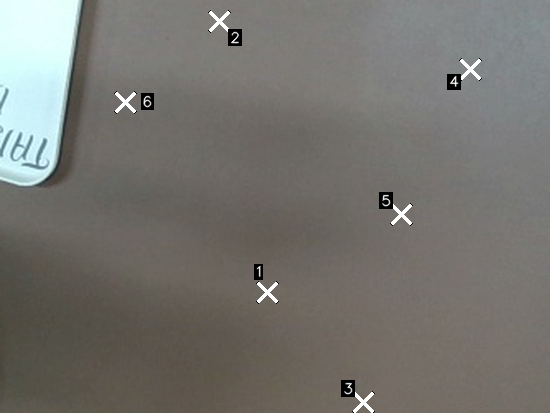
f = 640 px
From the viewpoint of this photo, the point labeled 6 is fifty-eight centimetres away.
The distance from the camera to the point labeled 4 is fifty-one centimetres.
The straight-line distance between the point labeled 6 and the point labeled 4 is thirty centimetres.
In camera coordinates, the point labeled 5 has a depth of fifty-five centimetres.
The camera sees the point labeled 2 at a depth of fifty-five centimetres.
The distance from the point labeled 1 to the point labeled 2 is twenty-four centimetres.
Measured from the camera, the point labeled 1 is fifty-nine centimetres away.
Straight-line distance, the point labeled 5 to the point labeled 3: eighteen centimetres.
